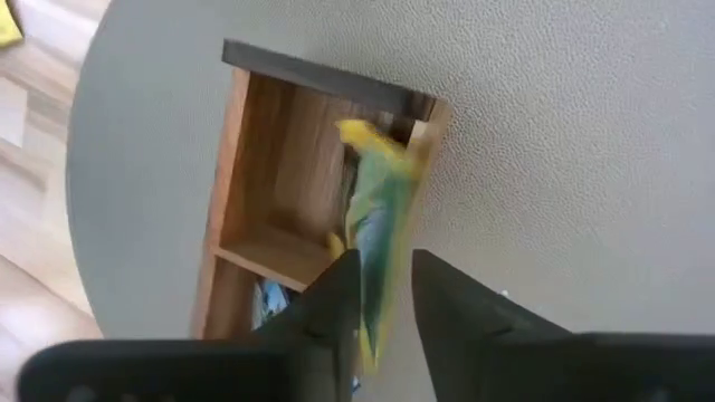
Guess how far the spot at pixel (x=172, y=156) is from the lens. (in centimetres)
21.2

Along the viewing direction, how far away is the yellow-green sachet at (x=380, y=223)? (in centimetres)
13.0

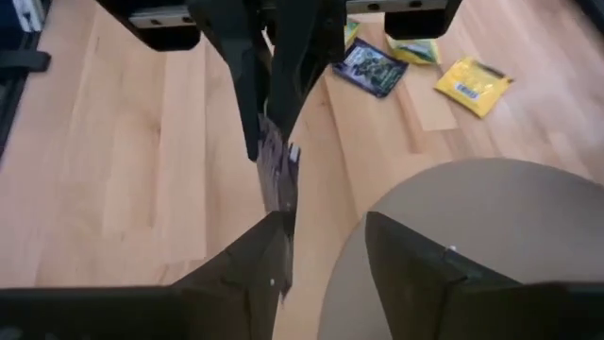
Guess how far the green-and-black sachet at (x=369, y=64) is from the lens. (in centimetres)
36.7

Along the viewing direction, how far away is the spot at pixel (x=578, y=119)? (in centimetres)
34.9

